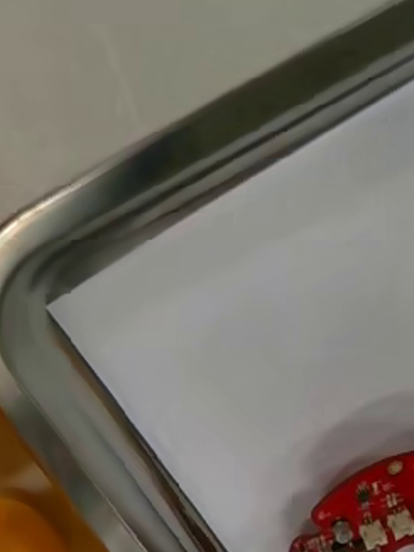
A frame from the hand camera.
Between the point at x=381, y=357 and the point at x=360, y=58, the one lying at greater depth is the point at x=381, y=357.
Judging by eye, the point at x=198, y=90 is 20.8 centimeters from the camera.
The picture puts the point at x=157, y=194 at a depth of 21.1 centimeters.
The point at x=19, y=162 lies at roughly 20.8 centimeters from the camera.
